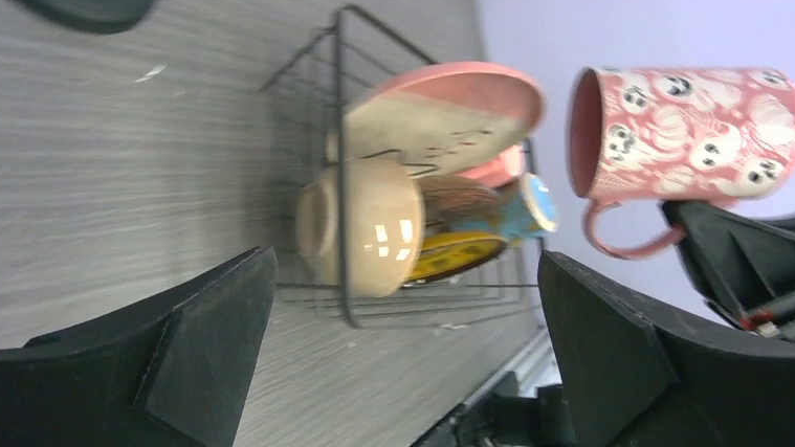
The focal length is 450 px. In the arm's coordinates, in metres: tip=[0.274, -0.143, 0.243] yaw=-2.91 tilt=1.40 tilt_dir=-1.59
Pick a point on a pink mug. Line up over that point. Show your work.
Pink mug: at (688, 133)
Going straight down, the gripper lands at: (98, 312)
Error right in the image ≈ 0.165 m
Error up in the image ≈ 0.096 m
Image right, in the arm's axes = (cos(yaw), sin(yaw)) = (cos(-2.91), sin(-2.91)) = (-0.973, -0.230)
Image up, in the arm's axes = (-sin(yaw), cos(yaw)) = (0.230, -0.973)
Move = error right · image right + error up · image up = 0.165 · (-0.973, -0.230) + 0.096 · (0.230, -0.973) = (-0.138, -0.131) m
Target = tip + move = (0.274, -0.143) + (-0.138, -0.131) = (0.136, -0.274) m
Distance to move = √((-0.138)² + (-0.131)²) = 0.190 m
Already lined up (within 0.02 m)? 0.190 ≥ 0.02, so no
